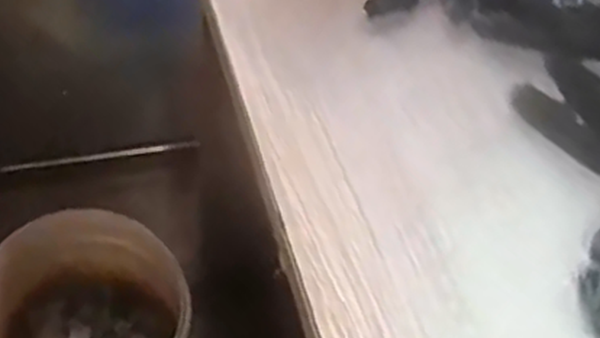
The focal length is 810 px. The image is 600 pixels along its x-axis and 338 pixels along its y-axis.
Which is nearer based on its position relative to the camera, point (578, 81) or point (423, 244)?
point (423, 244)

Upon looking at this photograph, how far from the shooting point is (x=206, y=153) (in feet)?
4.295

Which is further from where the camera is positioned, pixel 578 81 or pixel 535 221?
pixel 578 81

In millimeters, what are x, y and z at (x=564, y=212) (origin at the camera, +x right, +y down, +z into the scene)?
(140, 23, 464)

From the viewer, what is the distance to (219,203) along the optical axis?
4.218ft

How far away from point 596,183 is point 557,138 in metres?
0.034

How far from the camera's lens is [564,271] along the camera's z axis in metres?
0.444

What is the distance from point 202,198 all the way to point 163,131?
0.130 m

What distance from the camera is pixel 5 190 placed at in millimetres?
1272

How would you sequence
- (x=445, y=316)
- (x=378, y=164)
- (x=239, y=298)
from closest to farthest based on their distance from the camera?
(x=445, y=316), (x=378, y=164), (x=239, y=298)

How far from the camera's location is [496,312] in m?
0.431

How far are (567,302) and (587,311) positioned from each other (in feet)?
0.033

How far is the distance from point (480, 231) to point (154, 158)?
3.026 feet

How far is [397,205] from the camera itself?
46.0 cm

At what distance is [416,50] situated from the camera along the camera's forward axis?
52.7 centimetres

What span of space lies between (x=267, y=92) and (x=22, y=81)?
0.905 meters

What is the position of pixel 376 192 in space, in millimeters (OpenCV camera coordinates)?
(41, 13, 464)

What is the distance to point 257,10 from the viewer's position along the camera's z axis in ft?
1.742

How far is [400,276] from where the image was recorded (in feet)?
1.432

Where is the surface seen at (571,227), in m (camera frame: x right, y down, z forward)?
(0.142, 0.030, 0.458)

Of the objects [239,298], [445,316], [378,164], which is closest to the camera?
[445,316]

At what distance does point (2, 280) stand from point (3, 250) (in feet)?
0.157
